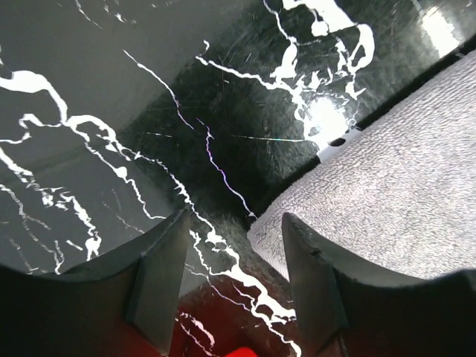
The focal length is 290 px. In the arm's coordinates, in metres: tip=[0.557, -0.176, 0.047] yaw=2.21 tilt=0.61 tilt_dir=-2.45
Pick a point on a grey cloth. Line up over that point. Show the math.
Grey cloth: pixel (392, 198)
Where the gripper would land: (237, 201)
Gap right in the picture ≈ 0.088 m
Gap up in the picture ≈ 0.007 m
Picture right, in the arm's axes = (cos(yaw), sin(yaw)) = (cos(2.21), sin(2.21)) = (-0.597, 0.803)
Picture up, in the arm's axes = (-sin(yaw), cos(yaw)) = (-0.803, -0.597)
Move = gap right * picture right + gap up * picture up = 0.088 * (-0.597, 0.803) + 0.007 * (-0.803, -0.597) = (-0.058, 0.066) m
Target = tip + move = (0.557, -0.176) + (-0.058, 0.066) = (0.499, -0.110) m
Length of the move = sqrt((-0.058)^2 + 0.066^2) = 0.088 m
Lined up already (within 0.02 m)? 0.088 >= 0.02, so no
